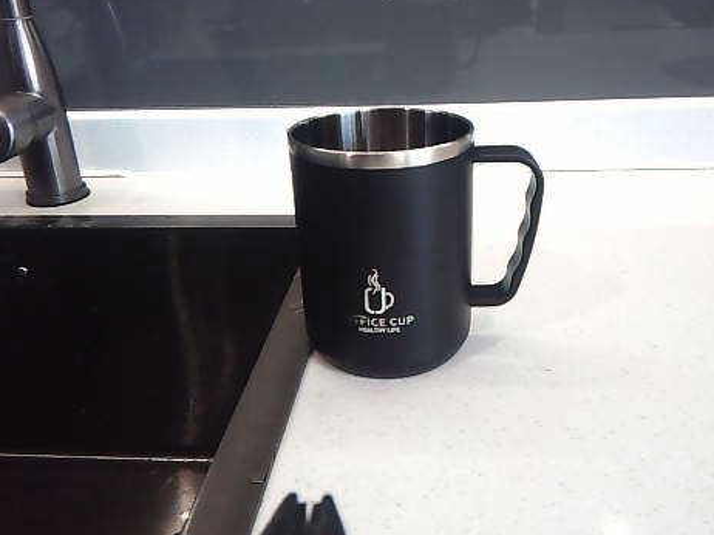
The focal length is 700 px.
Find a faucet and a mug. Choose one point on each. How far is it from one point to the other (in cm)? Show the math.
Faucet: at (31, 85), depth: about 53.7 cm
Mug: at (384, 246), depth: about 29.6 cm
Gap across the image: about 29.3 cm
Depth gap = 53.7 - 29.6 = 24.1 cm
Total distance = sqrt(gap across the image^2 + depth gap^2) = sqrt(29.3^2 + 24.1^2) = 37.9 cm
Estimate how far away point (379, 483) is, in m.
0.265
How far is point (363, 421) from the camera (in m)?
0.300
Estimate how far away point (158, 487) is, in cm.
54.9
